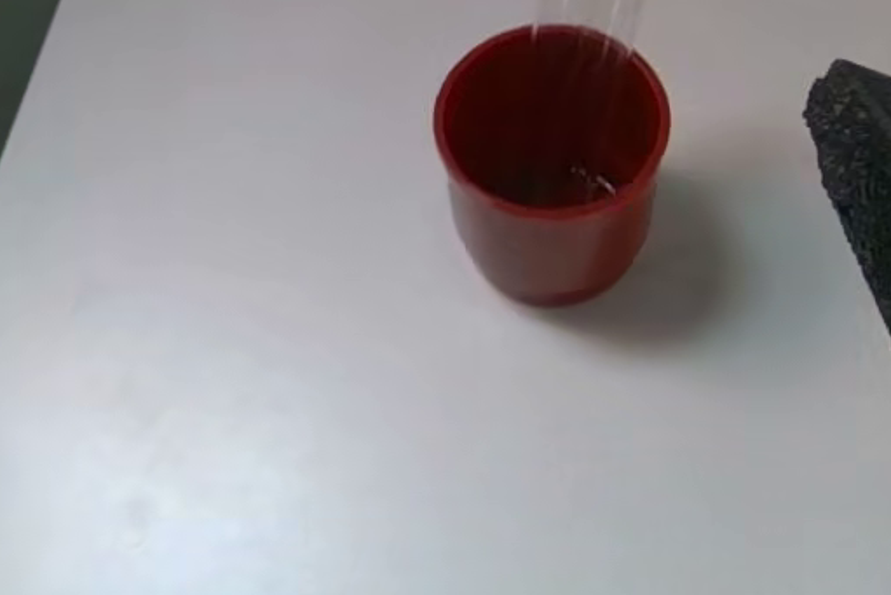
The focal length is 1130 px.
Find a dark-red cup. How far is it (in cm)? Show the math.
Location: (550, 121)
Endpoints: (529, 27), (593, 295)
Size in the image = sqrt((593 - 529)**2 + (295 - 27)**2) = 276 px
Actual size ~ 10.8 cm
Depth = focal length * actual size / size in the image = 1130 * 10.8 / 276 = 44.2 cm
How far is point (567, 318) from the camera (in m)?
0.46
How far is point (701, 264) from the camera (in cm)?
45.6
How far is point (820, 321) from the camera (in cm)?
43.4
